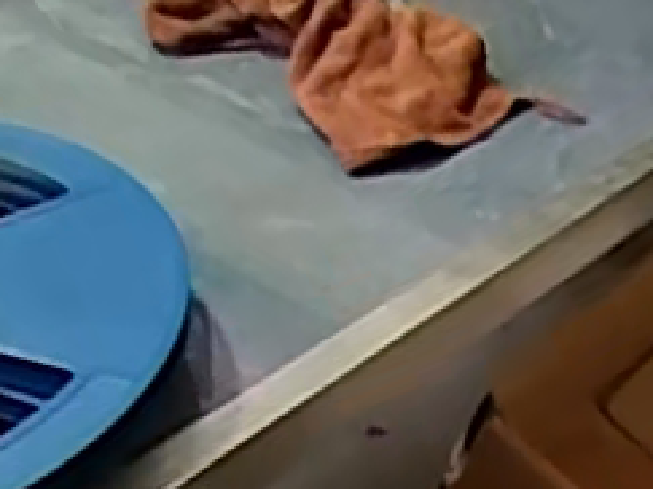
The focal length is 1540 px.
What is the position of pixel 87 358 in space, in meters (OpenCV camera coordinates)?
(-0.097, 0.047, 0.639)

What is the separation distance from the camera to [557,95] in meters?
0.897

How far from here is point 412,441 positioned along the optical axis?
109.6 cm

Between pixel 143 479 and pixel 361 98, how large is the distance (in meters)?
0.304

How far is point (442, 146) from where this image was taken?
0.854 metres

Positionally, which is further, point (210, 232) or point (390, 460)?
point (390, 460)

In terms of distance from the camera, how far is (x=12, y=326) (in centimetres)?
65.2

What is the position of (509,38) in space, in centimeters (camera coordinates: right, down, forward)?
(11.1, -12.5, 93.0)

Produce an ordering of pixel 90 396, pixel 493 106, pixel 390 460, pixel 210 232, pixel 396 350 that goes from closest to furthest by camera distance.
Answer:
1. pixel 90 396
2. pixel 396 350
3. pixel 210 232
4. pixel 493 106
5. pixel 390 460

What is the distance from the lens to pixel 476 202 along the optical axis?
817mm

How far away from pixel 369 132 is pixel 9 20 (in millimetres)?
280

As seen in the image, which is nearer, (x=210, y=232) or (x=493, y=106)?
(x=210, y=232)

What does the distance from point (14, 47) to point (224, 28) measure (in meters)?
0.137

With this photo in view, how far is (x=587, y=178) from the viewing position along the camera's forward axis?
832 millimetres

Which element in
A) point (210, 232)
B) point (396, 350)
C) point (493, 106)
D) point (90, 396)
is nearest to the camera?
point (90, 396)

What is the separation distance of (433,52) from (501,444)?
23.1cm

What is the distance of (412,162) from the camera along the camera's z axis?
0.843m

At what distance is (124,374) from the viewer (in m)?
0.633

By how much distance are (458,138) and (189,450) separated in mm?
282

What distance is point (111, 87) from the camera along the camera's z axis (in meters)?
0.955

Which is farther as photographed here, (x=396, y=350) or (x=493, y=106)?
(x=493, y=106)

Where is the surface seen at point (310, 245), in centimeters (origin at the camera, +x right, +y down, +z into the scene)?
(-0.8, 0.1, 80.8)

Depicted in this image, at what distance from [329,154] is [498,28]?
15.0cm
